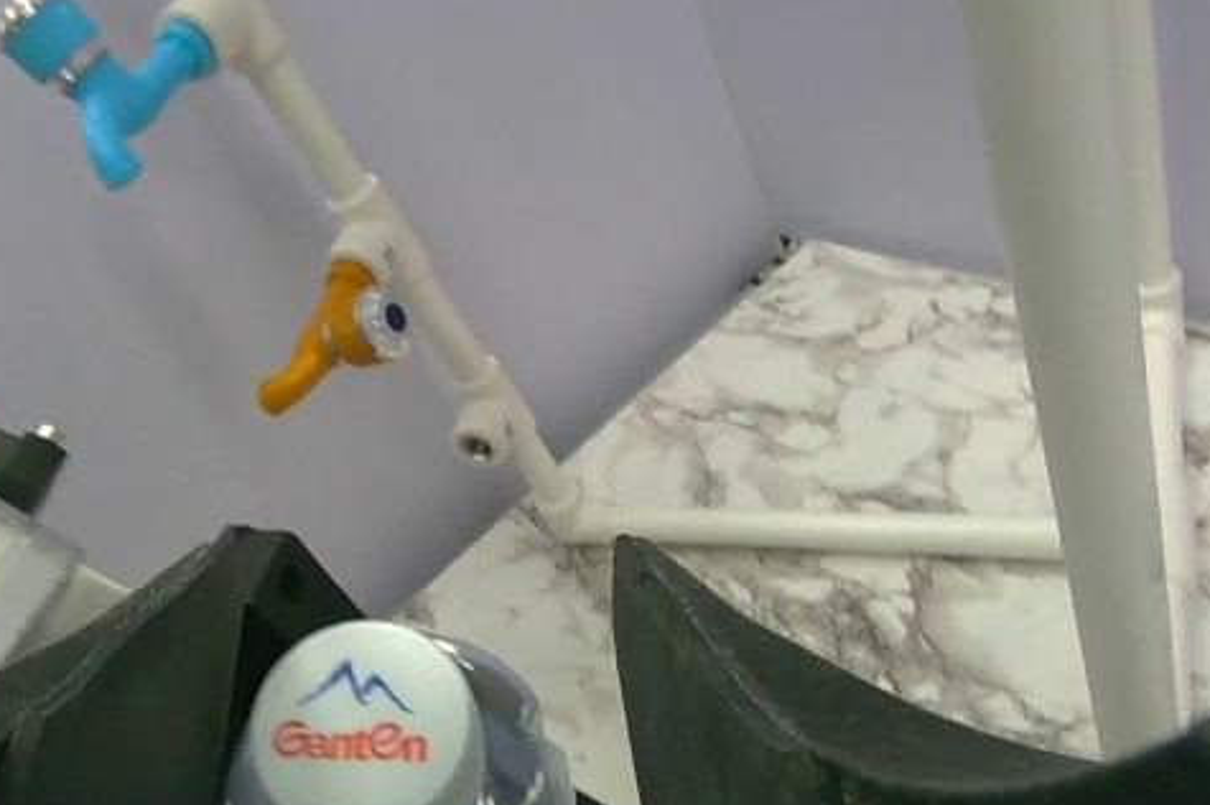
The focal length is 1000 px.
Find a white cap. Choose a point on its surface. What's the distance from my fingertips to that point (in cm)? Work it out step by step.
Where the fingertips would meet: pixel (422, 564), depth ≈ 14.9 cm
White cap: pixel (365, 724), depth ≈ 13.8 cm
Ahead = object depth - fingertip depth = 13.8 - 14.9 = -1.1 cm
Right of the fingertips ≈ -0.7 cm
Down from the fingertips ≈ 2.1 cm
Straight-line distance = √(ahead² + right² + down²) = √((-1.1)² + (-0.7)² + 2.1²) = 2.5 cm
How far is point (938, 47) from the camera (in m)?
0.654
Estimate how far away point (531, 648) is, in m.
0.709
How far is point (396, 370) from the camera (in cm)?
76.4
